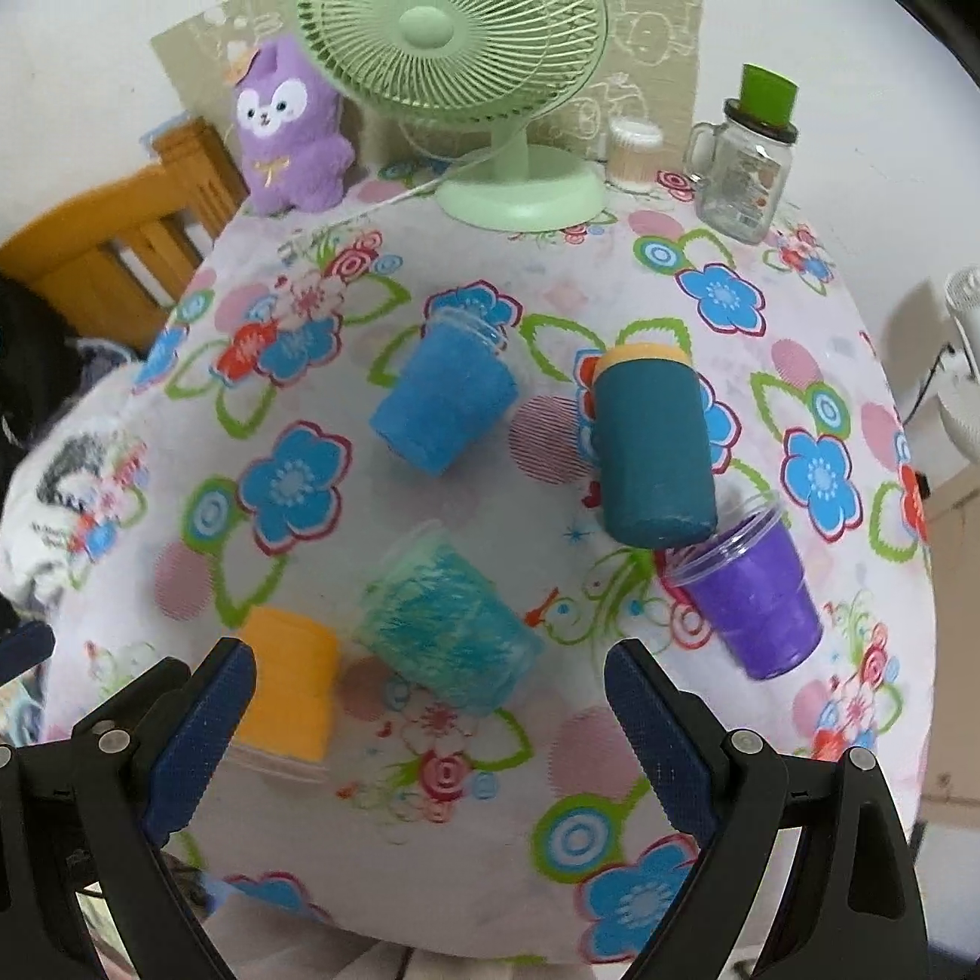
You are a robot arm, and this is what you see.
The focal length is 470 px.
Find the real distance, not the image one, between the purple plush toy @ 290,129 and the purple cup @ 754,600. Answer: 538 mm.
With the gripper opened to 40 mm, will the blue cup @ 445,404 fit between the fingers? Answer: No.
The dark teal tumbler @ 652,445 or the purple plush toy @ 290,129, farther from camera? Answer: The purple plush toy.
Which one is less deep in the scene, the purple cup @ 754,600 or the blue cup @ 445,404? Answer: The purple cup.
